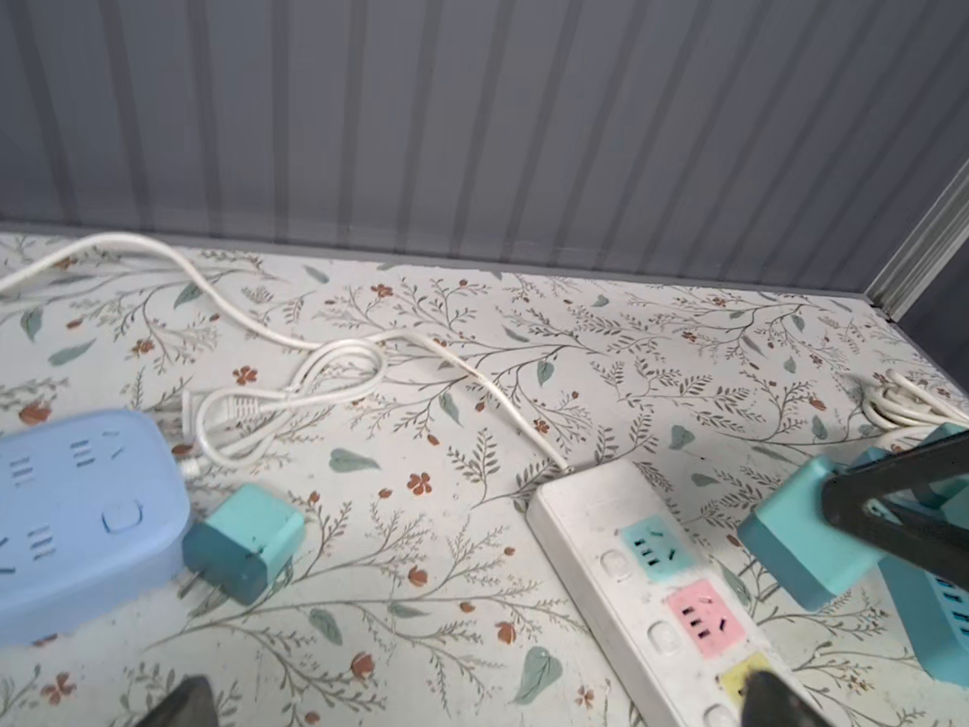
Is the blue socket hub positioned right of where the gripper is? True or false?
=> False
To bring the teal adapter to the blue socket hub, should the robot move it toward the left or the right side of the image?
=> Left
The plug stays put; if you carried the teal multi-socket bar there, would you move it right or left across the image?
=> Left
